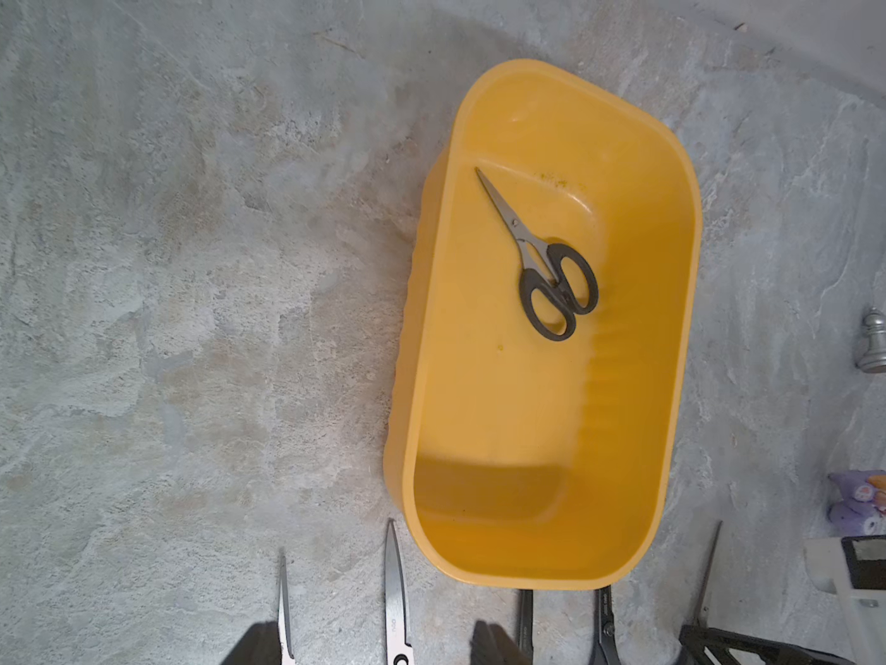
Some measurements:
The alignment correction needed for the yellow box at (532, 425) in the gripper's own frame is 101 mm to the right and 58 mm down.
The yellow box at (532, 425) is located 216 mm from the end effector's fingertips.
